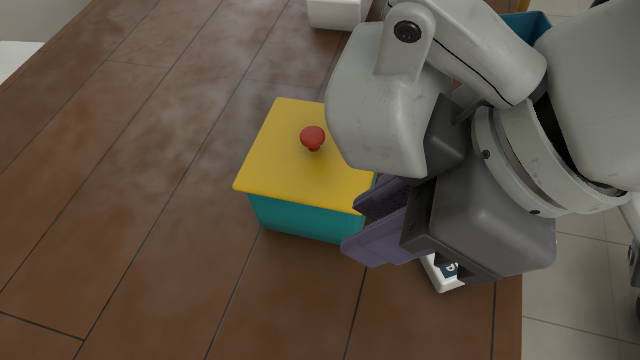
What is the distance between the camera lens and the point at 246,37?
0.753 m

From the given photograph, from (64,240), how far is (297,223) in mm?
313

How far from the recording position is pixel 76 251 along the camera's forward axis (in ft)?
1.679

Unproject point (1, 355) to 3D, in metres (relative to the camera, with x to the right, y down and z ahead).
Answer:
(-0.350, 0.193, 0.442)

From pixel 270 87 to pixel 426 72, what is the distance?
1.696ft

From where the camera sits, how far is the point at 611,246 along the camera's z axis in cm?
121.9

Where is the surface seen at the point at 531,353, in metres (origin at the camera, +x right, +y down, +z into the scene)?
(0.561, 0.460, 1.066)

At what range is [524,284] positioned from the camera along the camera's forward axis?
117.5 cm

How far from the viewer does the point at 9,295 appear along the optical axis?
0.484 m

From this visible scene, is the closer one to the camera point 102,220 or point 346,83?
point 346,83

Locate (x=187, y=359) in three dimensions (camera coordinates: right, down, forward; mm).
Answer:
(-139, 188, 422)

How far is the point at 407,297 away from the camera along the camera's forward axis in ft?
1.443

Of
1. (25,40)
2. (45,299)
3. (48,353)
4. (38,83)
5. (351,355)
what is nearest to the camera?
(351,355)

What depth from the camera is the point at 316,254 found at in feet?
1.574

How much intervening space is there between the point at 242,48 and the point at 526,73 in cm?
65.9

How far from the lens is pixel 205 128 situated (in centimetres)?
62.1

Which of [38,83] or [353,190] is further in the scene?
[38,83]

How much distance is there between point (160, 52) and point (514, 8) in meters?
0.655

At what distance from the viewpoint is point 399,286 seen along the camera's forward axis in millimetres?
448

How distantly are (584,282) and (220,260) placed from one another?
1131mm

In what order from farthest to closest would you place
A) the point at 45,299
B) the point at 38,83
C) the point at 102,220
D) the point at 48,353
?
the point at 38,83 > the point at 102,220 > the point at 45,299 > the point at 48,353

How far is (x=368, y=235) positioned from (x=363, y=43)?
119 mm

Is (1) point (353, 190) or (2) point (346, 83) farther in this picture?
(1) point (353, 190)
